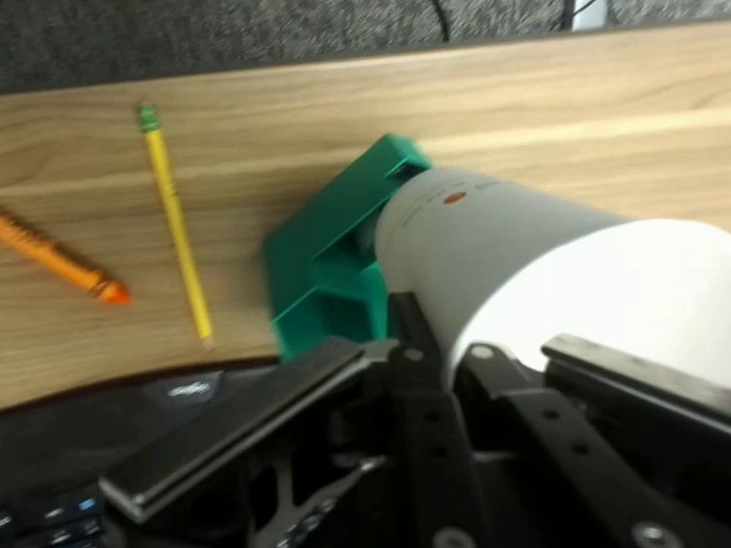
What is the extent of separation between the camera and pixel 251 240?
0.36 m

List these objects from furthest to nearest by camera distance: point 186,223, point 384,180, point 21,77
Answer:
1. point 21,77
2. point 186,223
3. point 384,180

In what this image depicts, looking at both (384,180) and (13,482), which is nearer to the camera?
(384,180)

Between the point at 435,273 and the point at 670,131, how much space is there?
28.7 cm

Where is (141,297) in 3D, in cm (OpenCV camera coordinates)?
(-15.3, 1.6, 36.9)

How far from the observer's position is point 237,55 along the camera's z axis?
1020 mm

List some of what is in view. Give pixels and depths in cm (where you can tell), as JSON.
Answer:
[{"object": "block", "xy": [323, 229], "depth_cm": 32.3}, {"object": "cup", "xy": [481, 229]}]

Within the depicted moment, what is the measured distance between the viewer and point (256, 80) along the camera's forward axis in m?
0.31

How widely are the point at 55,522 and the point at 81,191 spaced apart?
0.852 feet

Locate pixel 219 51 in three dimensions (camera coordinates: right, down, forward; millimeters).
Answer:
(-269, -410, 1010)

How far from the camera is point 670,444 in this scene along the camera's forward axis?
113 mm

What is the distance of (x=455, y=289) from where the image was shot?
144 millimetres

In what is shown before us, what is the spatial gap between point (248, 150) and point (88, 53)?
82.8 centimetres

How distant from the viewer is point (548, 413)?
10.1cm

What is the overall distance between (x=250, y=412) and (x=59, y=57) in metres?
1.08

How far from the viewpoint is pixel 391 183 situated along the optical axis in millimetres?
307

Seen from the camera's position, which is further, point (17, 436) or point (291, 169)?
point (17, 436)

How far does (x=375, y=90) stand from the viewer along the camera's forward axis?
1.067 feet
